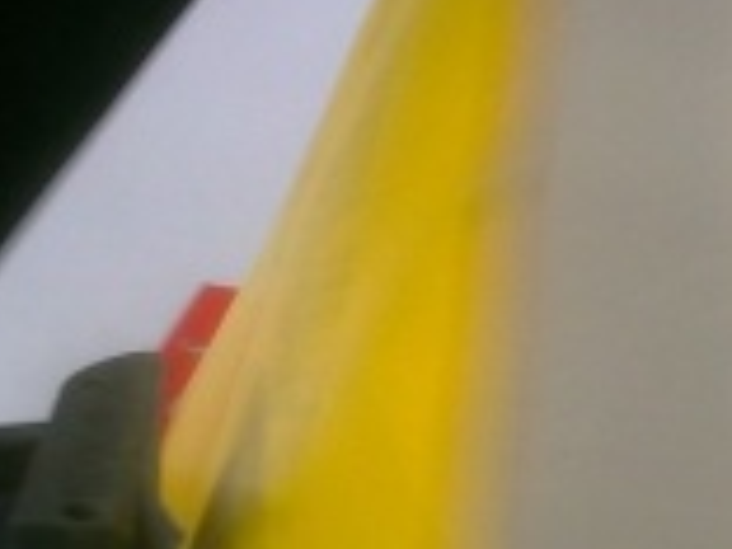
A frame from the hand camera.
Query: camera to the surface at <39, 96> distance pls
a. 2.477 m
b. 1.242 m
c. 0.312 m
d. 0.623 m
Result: b
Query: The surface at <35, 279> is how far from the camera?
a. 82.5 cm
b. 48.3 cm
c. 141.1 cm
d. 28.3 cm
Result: b
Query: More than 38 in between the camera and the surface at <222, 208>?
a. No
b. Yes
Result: a
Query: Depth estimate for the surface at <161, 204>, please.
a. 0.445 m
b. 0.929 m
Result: a
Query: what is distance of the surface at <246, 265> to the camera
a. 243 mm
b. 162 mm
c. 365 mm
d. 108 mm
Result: c
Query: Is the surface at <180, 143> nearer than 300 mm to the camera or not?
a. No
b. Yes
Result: a
